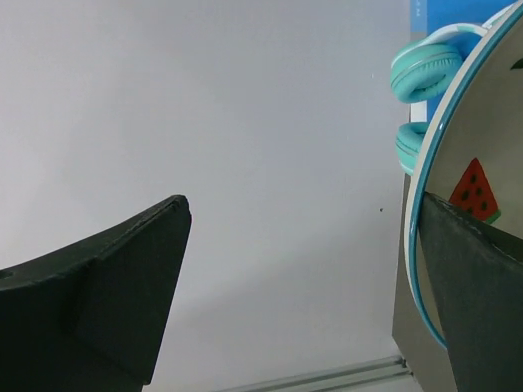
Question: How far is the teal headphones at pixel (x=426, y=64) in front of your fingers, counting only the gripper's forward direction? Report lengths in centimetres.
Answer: 27.3 centimetres.

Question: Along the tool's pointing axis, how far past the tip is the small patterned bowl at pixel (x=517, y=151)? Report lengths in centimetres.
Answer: 2.7 centimetres.

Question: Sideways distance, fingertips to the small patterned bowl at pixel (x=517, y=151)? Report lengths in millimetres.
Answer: Right by 92 millimetres.

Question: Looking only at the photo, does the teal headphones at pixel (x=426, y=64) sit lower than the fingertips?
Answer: No.

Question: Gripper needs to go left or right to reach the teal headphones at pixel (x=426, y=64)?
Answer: Right.

